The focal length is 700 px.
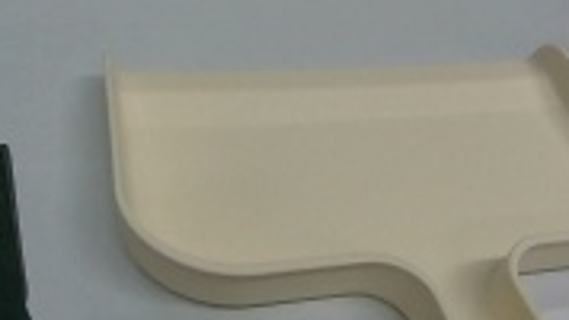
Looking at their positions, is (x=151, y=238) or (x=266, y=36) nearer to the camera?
(x=151, y=238)

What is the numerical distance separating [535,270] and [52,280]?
0.138 meters

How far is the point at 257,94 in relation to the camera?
0.248 m

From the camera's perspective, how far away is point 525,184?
233mm

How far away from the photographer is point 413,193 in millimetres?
223

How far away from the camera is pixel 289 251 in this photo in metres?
0.199

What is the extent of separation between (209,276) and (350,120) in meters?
0.090

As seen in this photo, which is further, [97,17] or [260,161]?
[97,17]

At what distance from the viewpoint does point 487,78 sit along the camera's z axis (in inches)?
10.62

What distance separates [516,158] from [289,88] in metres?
0.084

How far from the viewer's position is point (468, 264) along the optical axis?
0.205 metres

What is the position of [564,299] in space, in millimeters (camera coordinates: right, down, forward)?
(82, 41, 202)

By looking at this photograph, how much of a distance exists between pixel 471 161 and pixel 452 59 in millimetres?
64

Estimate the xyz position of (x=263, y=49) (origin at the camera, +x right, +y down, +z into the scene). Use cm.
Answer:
(-0.8, -4.3, 27.1)

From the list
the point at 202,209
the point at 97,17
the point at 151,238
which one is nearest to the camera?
the point at 151,238

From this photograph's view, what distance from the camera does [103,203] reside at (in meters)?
0.206

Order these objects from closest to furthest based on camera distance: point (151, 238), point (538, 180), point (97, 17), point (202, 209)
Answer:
point (151, 238) < point (202, 209) < point (538, 180) < point (97, 17)

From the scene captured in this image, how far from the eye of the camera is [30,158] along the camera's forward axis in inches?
8.45

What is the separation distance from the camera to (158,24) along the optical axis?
275mm

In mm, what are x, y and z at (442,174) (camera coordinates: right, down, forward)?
(53, 5, 231)

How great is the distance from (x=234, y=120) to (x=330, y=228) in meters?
0.054

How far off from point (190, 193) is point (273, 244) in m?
0.030

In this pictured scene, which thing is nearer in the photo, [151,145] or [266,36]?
[151,145]
